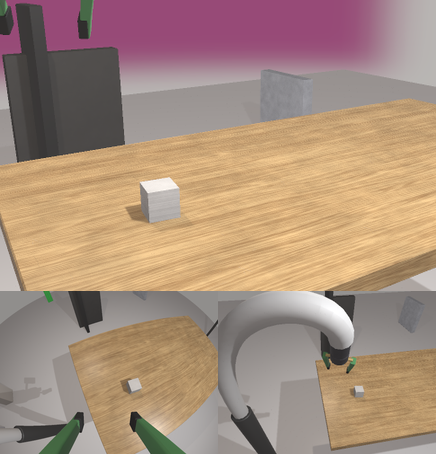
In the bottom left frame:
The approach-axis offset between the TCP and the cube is 23.4cm.
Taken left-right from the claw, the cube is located 11.3cm to the right.
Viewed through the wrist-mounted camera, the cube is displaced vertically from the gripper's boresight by 0.4cm up.
